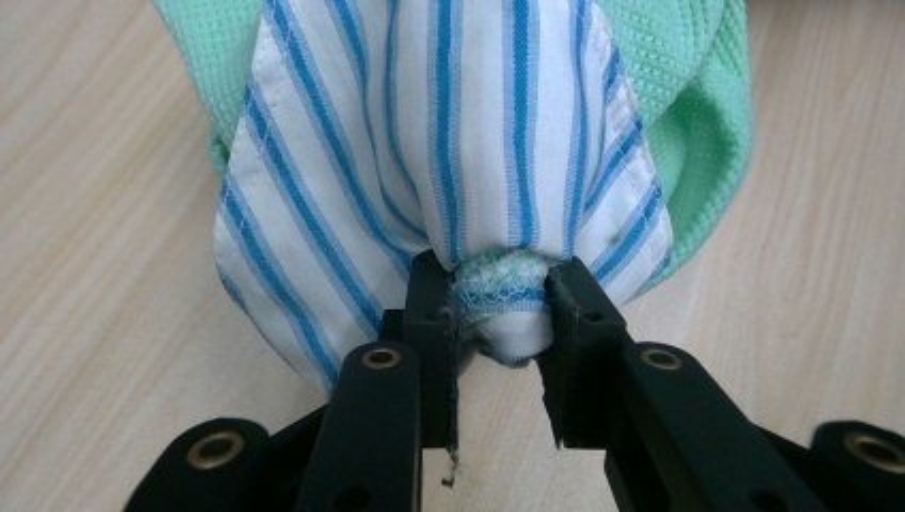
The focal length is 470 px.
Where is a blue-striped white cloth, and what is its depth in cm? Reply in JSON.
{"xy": [440, 133], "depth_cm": 8.1}
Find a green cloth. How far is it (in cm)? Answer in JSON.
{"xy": [679, 37], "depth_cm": 9.7}
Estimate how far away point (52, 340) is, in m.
0.15
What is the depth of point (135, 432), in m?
0.14
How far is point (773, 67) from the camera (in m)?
0.21
